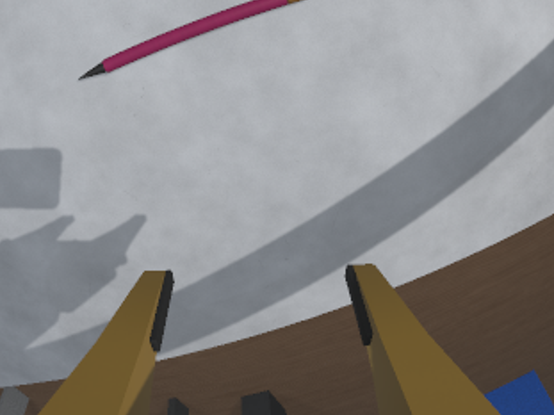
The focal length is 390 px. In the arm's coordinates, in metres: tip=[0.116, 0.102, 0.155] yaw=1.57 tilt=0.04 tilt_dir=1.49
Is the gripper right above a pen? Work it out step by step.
Pen: pixel (202, 27)
Spot straight below the gripper: (244, 95)
Gap right in the image: about -0.020 m
Gap up in the image: about 0.041 m
Image right, in the arm's axes = (cos(yaw), sin(yaw)) = (cos(1.57), sin(1.57)) = (0.001, 1.000)
Image up, in the arm's axes = (-sin(yaw), cos(yaw)) = (-1.000, 0.001)
Move = gap right * image right + gap up * image up = -0.020 * (0.001, 1.000) + 0.041 * (-1.000, 0.001) = (-0.041, -0.020) m
New position = tip + move = (0.116, 0.102) + (-0.041, -0.020) = (0.075, 0.082) m
Length of the move = sqrt((-0.041)^2 + (-0.020)^2) = 0.046 m
Lined up (within 0.02 m)? 0.046 >= 0.02, so no
